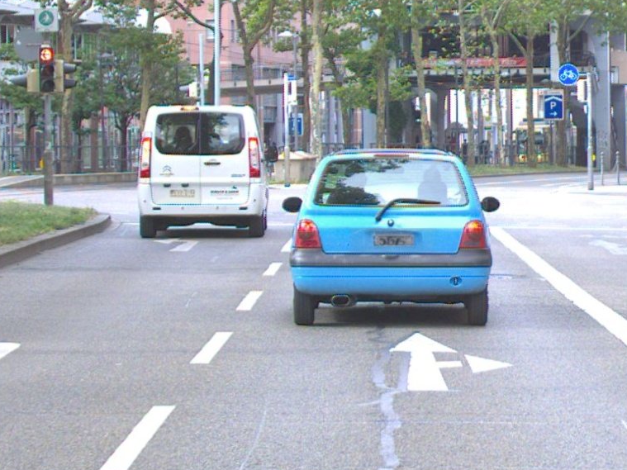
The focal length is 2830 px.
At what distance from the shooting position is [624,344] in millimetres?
19464

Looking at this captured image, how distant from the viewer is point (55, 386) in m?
16.4

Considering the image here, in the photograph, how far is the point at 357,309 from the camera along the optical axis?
75.9ft

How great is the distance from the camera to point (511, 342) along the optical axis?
1984cm

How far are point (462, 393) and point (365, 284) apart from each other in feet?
18.0

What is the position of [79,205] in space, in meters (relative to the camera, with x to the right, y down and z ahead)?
(-3.43, -0.43, 41.80)

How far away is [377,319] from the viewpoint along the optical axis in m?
22.1

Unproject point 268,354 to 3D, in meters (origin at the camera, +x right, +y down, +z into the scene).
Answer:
(-0.29, 0.78, 18.54)

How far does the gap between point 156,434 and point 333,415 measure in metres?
1.29

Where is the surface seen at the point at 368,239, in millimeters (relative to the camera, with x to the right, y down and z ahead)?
(422, 29, 21474)

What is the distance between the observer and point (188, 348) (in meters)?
19.0

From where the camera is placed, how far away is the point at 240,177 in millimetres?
41163

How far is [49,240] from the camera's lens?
34341 mm

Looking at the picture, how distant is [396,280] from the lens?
21393 mm
